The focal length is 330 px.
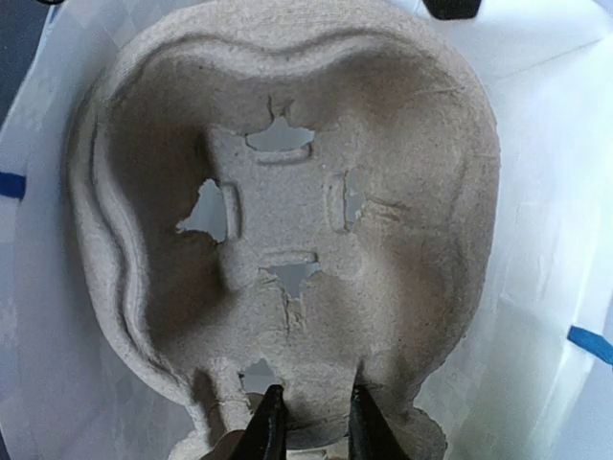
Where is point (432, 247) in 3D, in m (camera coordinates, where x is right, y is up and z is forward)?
(0.030, -0.005, 0.078)

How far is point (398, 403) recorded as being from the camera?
0.268ft

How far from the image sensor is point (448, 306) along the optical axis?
79 millimetres

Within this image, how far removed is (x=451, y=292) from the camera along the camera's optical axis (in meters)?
0.078

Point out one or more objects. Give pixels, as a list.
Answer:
- pulp cup tray [287,211]

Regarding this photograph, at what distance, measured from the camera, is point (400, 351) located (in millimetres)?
84

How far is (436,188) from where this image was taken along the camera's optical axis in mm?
74

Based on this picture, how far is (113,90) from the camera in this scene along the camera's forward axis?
61 mm

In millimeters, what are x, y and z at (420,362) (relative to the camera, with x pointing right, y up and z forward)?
(30, -37, 81)

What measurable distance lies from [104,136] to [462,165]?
0.085 meters

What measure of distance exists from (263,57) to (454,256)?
6.5cm

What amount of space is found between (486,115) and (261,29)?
5.2 cm

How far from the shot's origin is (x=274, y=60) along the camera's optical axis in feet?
0.206

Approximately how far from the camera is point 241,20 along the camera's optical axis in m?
0.057

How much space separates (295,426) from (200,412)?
0.028m
